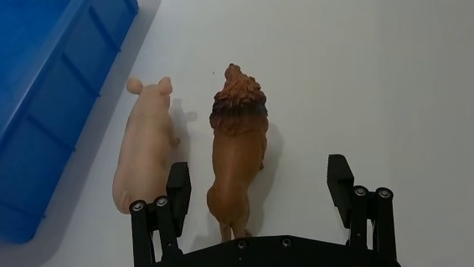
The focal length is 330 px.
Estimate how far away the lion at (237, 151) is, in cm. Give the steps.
True size ≈ 2.9 cm
Opposite edges: (212, 151), (264, 153)
Size in pixels = √((264 − 212)² + (153 − 151)²) = 52 px
Depth = focal length × true size ÷ size in pixels = 330 × 2.9 ÷ 52 = 18.4 cm
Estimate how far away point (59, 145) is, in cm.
22.3
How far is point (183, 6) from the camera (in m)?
0.32
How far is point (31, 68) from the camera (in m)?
0.19
